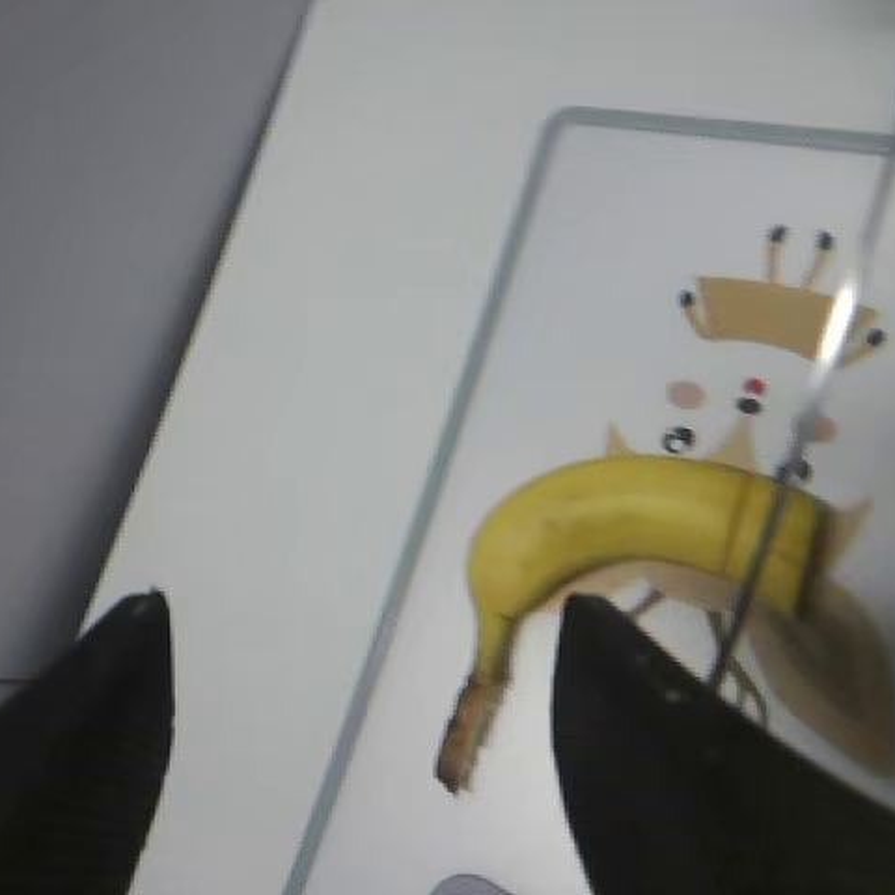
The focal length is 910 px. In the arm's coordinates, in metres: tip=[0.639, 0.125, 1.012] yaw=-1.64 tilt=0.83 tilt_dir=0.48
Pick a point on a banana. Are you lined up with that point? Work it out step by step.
Banana: pixel (588, 517)
Spot straight below the gripper: (689, 708)
Offset right in the picture ≈ -0.021 m
Offset up in the picture ≈ 0.062 m
Picture right, in the arm's axes = (cos(yaw), sin(yaw)) = (cos(-1.64), sin(-1.64)) = (-0.069, -0.998)
Picture up, in the arm's axes = (-sin(yaw), cos(yaw)) = (0.998, -0.069)
Move = offset right × picture right + offset up × picture up = -0.021 × (-0.069, -0.998) + 0.062 × (0.998, -0.069) = (0.063, 0.017) m
Target = tip + move = (0.639, 0.125) + (0.063, 0.017) = (0.702, 0.142) m
Distance to move = √(0.063² + 0.017²) = 0.065 m
Lined up (within 0.02 m)? 0.065 ≥ 0.02, so no
